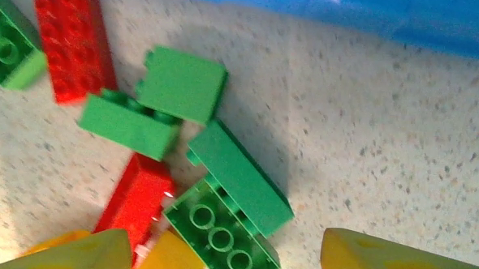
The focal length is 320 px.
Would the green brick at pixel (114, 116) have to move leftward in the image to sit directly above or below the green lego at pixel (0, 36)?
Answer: yes
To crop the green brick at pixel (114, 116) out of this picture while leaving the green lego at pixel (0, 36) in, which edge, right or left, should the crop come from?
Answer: right
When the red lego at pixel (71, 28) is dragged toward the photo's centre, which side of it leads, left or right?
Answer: right
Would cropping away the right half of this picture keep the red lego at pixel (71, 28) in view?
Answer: yes
